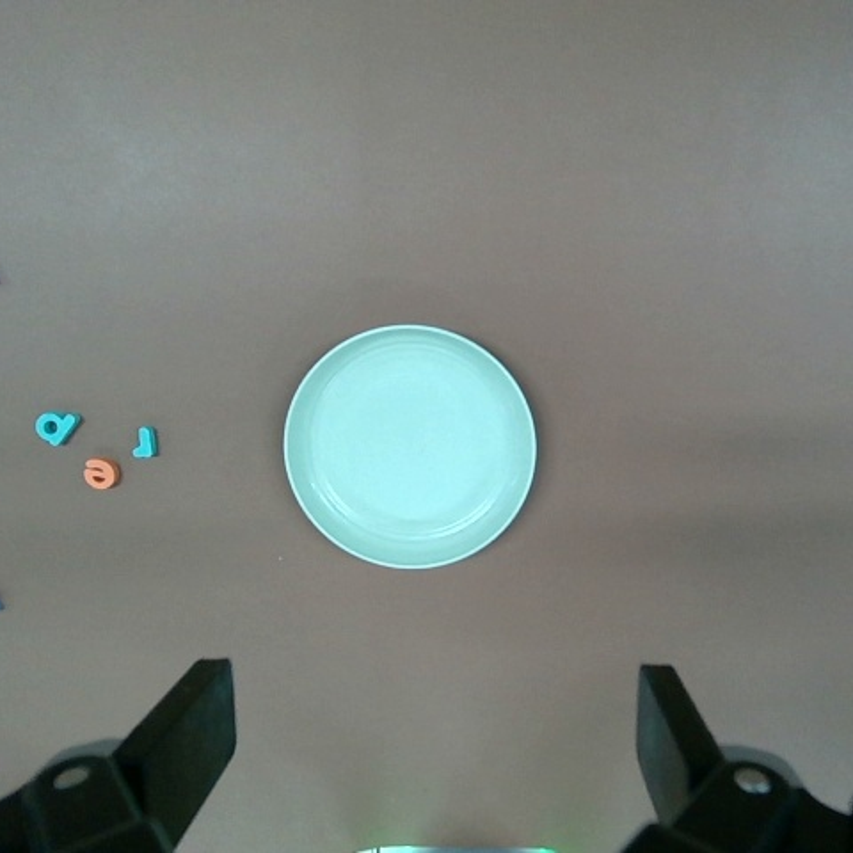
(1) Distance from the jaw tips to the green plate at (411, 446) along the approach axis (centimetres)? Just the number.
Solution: 40.4
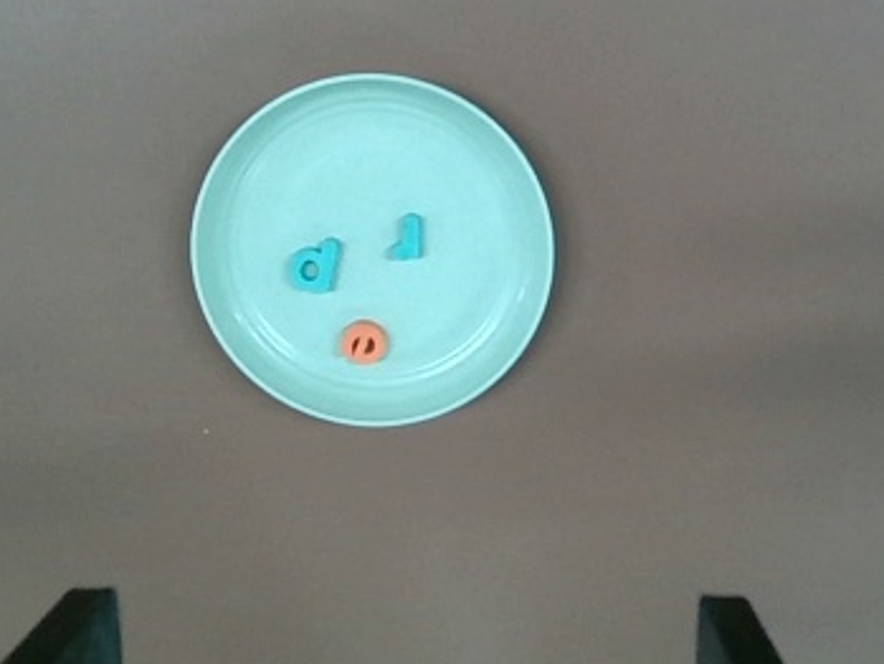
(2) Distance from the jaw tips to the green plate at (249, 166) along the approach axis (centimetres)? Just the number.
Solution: 38.9
